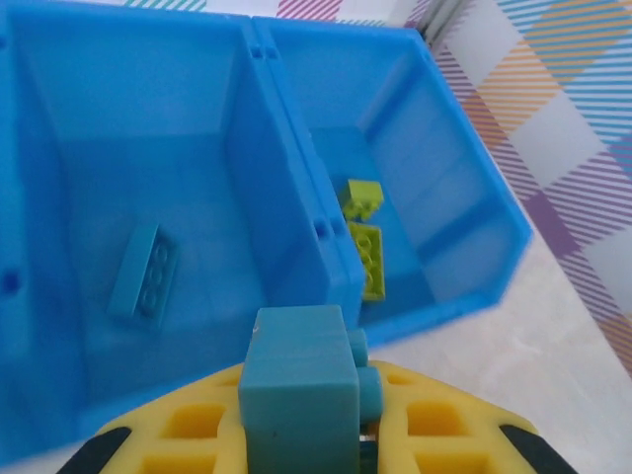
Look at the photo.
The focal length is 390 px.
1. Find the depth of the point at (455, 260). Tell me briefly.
The point at (455, 260) sits 32.4 centimeters from the camera.
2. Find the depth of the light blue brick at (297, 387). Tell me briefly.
The light blue brick at (297, 387) sits 5.9 centimeters from the camera.
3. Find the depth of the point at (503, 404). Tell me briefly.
The point at (503, 404) sits 33.2 centimeters from the camera.
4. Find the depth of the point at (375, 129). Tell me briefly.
The point at (375, 129) sits 39.3 centimeters from the camera.
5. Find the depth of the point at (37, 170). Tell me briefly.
The point at (37, 170) sits 21.0 centimeters from the camera.
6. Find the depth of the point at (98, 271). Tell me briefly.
The point at (98, 271) sits 26.8 centimeters from the camera.
